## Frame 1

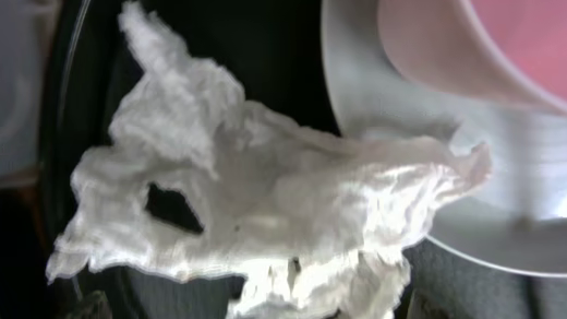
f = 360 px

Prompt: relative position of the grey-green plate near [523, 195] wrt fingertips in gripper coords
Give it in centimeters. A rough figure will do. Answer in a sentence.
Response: The gripper-frame move from the fingertips to the grey-green plate near [523, 195] is 11 centimeters to the right, 0 centimeters up and 6 centimeters forward.

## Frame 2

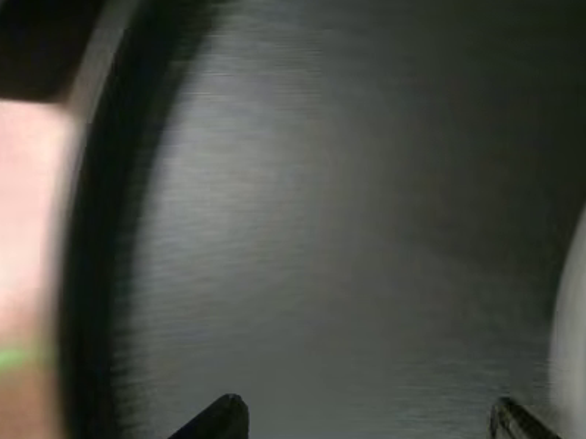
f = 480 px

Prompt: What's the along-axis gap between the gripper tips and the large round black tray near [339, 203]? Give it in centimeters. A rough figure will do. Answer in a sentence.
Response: In the gripper's forward direction, the gap from the tips to the large round black tray near [339, 203] measures 7 centimeters.

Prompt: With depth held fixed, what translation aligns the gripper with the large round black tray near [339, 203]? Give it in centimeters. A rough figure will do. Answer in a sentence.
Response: The end effector points straight at the large round black tray near [339, 203] after shifting 1 centimeter to the left and 2 centimeters up.

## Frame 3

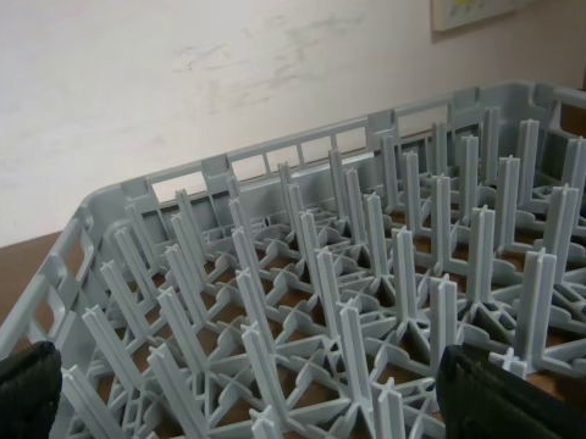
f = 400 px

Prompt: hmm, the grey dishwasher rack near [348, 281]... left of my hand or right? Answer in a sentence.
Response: The lateral correction needed for the grey dishwasher rack near [348, 281] is to the right.

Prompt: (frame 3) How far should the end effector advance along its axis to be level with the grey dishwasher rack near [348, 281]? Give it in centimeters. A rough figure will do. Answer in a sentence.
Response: For the fingertips to be even with the grey dishwasher rack near [348, 281], the arm must advance 22 centimeters.

